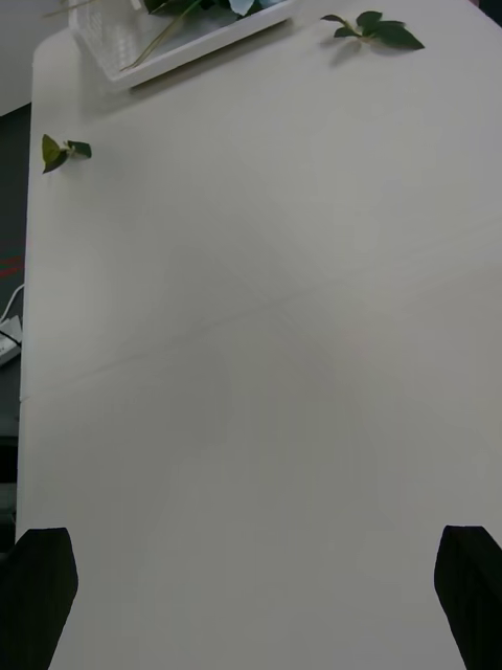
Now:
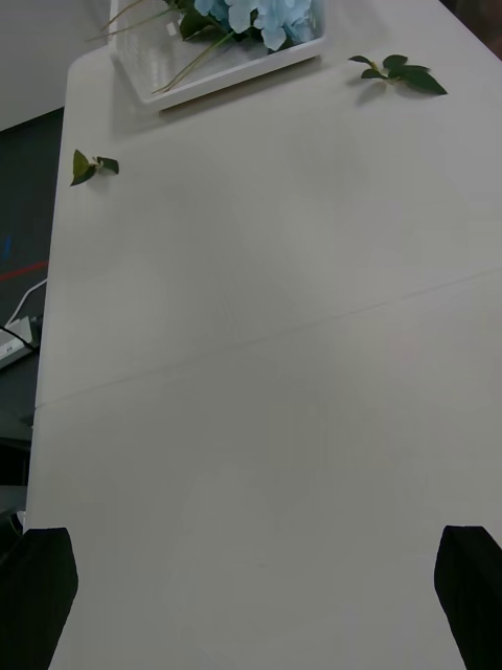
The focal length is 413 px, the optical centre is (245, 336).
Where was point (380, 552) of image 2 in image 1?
[377, 519]
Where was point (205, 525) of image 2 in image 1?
[199, 505]
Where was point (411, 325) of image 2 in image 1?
[398, 287]
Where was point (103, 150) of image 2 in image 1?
[74, 134]
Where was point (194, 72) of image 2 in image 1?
[162, 46]
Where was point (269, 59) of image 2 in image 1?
[238, 25]
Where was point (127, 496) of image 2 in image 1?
[118, 483]
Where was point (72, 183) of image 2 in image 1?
[44, 171]
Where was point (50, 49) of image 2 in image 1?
[17, 38]
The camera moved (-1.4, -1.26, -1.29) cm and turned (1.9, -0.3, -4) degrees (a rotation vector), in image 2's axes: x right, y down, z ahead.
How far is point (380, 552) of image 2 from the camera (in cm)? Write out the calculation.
Same point in image 1: (377, 519)
Lens distortion: small
Without the rotation = (377, 519) rotated by (-1.9, 0.3, 4) degrees = (368, 545)
Disparity in x = 368 - 380 = -12 px
Pixels from centre = 368 - 245 = 123 px
Depth = (focal length * move right - pixels from centre * move ahead) / disparity = (413 * (-1.4) - 123 * (-1.29)) / (-12) = (-578.2 - (-158.67)) / (-12) = -419.53 / (-12) = 35.0 cm
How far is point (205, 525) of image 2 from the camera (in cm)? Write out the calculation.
Same point in image 1: (199, 505)
Lens distortion: small
Without the rotation = (199, 505) rotated by (-1.9, 0.3, 4) degrees = (188, 517)
Disparity in x = 188 - 205 = -17 px
Pixels from centre = 188 - 245 = -57 px
Depth = (focal length * move right - pixels from centre * move ahead) / disparity = (413 * (-1.4) - (-57) * (-1.29)) / (-17) = (-578.2 - 73.53) / (-17) = -651.73 / (-17) = 38.3 cm
